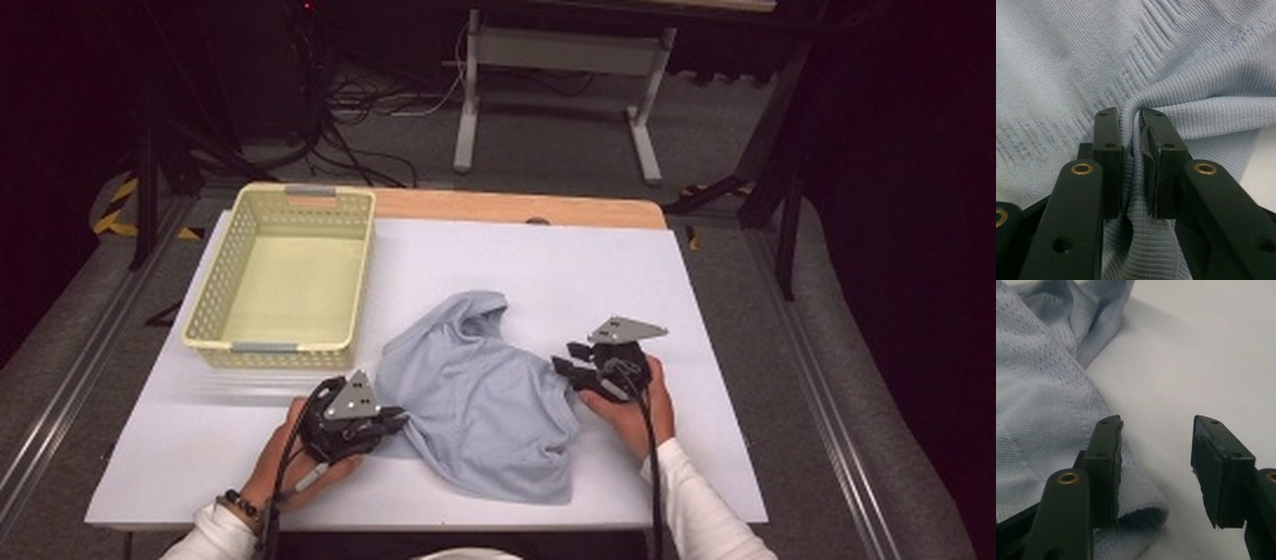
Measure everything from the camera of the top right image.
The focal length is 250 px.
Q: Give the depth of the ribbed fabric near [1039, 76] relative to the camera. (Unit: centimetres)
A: From the viewpoint of this photo, the ribbed fabric near [1039, 76] is 11.8 cm away.
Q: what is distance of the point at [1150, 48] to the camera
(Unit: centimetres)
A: The point at [1150, 48] sits 12.7 cm from the camera.
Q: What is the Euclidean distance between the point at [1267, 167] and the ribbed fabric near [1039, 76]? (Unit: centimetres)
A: Measured point to point, the point at [1267, 167] and the ribbed fabric near [1039, 76] are 11.1 cm apart.
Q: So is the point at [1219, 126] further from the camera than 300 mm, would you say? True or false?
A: False.
